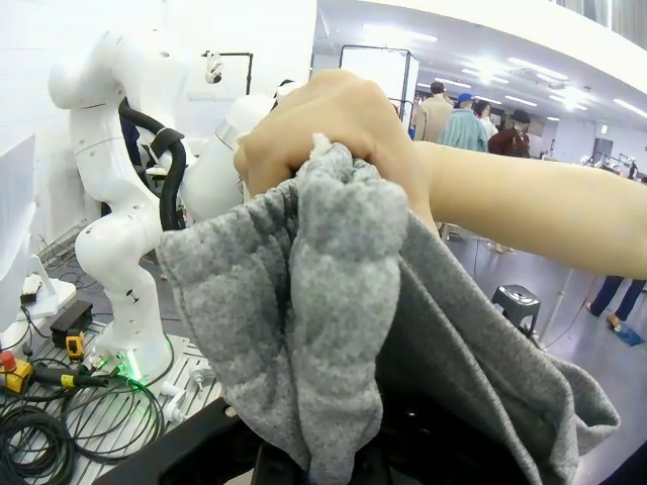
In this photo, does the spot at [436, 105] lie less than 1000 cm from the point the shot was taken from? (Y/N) Y
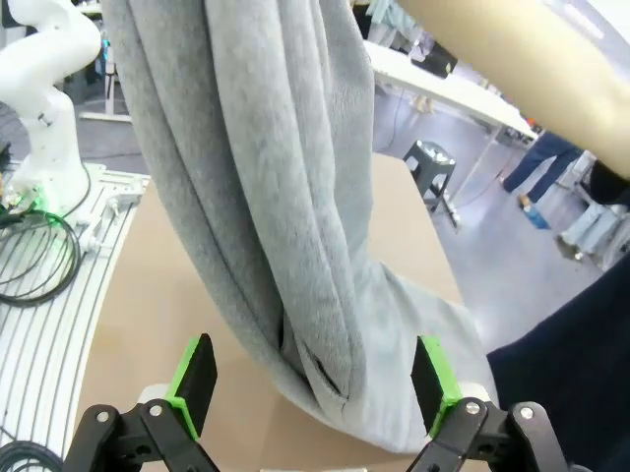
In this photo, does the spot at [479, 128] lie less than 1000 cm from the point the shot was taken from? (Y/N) Y
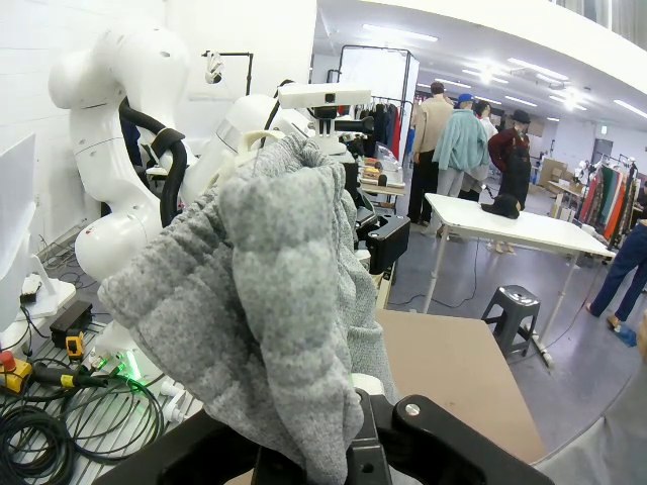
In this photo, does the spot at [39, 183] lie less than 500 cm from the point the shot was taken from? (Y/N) Y
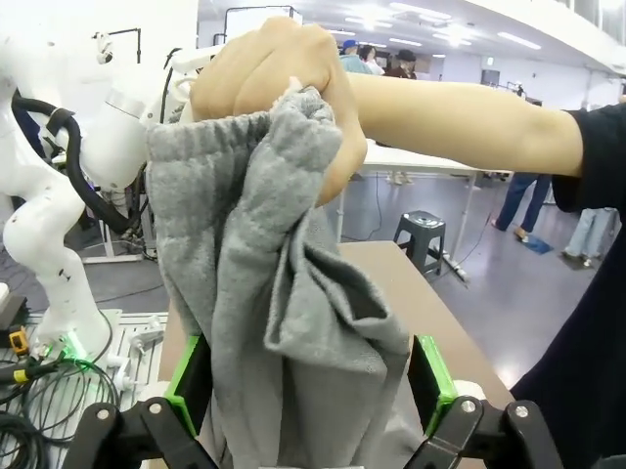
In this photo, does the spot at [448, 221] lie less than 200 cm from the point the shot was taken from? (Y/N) N
